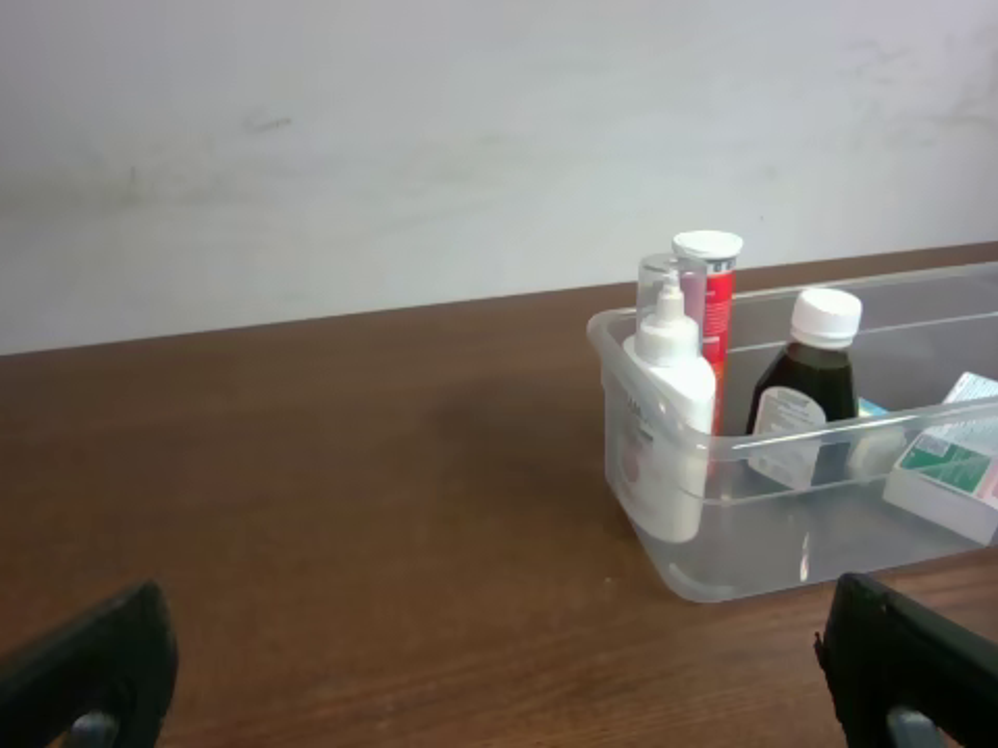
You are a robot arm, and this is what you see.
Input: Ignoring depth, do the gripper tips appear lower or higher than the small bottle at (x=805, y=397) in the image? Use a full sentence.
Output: The gripper tips are lower in the image.
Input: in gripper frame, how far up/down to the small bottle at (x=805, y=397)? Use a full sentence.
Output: The up/down move of the end effector in its own frame that lines it up with the small bottle at (x=805, y=397) is 8.4 cm down.
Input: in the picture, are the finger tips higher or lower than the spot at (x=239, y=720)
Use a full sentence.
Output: In the picture, the finger tips appear higher than the spot at (x=239, y=720).
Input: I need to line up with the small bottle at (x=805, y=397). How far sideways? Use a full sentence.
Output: Measured left/right from the fingertips, the small bottle at (x=805, y=397) sits 14.8 cm to the right.
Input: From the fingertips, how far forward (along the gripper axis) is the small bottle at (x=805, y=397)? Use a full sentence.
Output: The forward distance from the fingertips along the tool axis to the small bottle at (x=805, y=397) is 22.2 cm.
